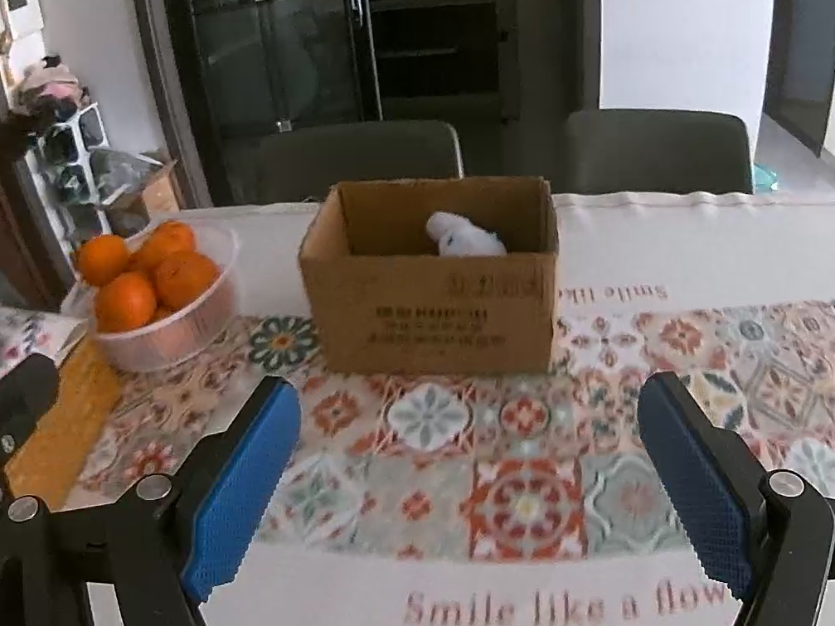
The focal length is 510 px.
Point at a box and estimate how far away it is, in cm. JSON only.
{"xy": [392, 306], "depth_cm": 46.1}
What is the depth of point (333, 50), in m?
1.604
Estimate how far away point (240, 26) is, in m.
1.564
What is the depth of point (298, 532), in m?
0.363
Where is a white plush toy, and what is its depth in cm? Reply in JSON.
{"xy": [457, 235], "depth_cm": 52.1}
